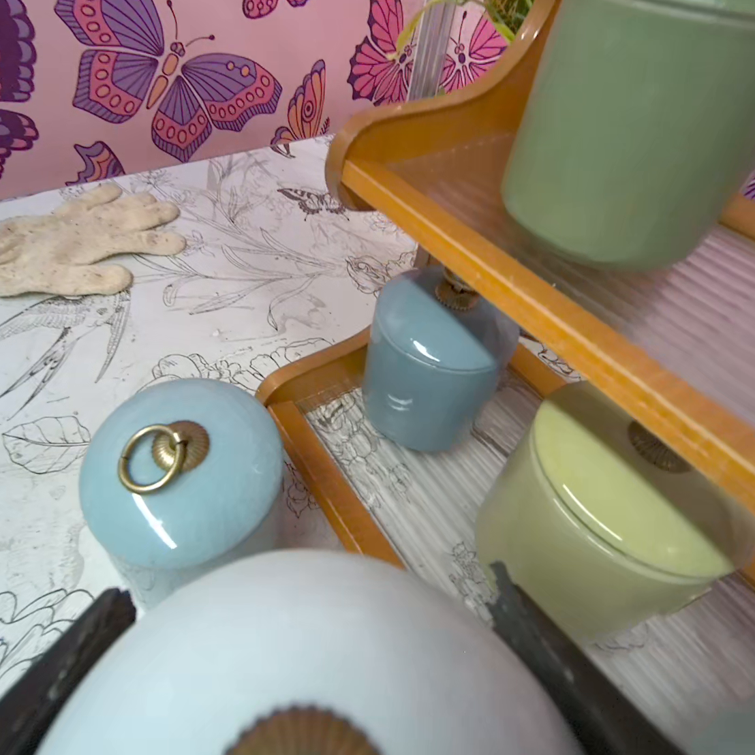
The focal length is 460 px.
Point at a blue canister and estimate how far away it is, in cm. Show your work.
Position in the image: (441, 349)
Edge pixels: (372, 325), (489, 398)
Apparent span = sqrt((489 - 372)**2 + (398 - 325)**2) = 138 px
Real span ~ 7.1 cm
Depth = focal length * real span / apparent span = 460 * 7.1 / 138 = 23.7 cm
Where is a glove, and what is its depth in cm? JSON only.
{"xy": [37, 255], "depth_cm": 39.1}
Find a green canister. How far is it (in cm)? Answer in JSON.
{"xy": [691, 48], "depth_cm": 12.2}
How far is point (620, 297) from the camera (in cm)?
16.9
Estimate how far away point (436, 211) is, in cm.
18.2
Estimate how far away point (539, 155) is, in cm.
16.9
